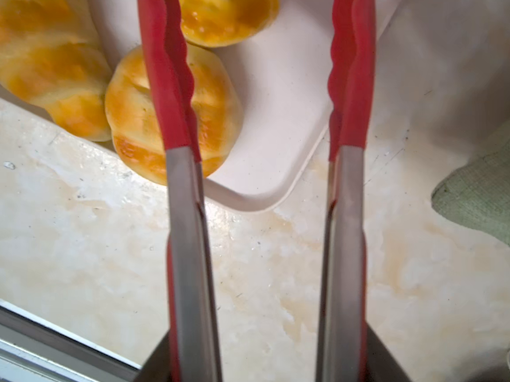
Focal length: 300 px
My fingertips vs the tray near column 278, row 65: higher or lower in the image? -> lower
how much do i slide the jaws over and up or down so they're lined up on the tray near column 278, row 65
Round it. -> right: 0.01 m, up: 0.05 m
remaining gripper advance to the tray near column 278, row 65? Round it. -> 0.14 m
